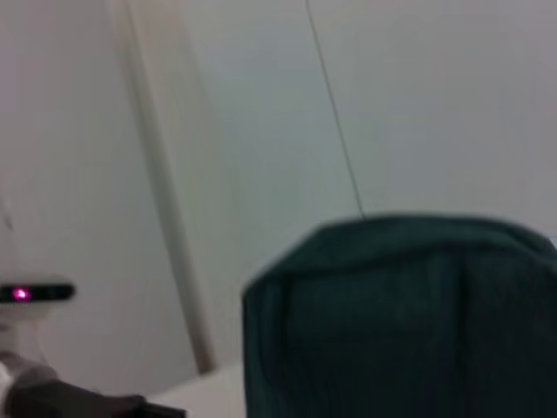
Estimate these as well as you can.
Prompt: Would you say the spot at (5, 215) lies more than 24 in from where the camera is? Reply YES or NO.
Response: YES.

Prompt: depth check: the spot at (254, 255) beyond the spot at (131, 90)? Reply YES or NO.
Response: NO.

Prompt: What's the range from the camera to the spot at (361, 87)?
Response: 27.3 in.

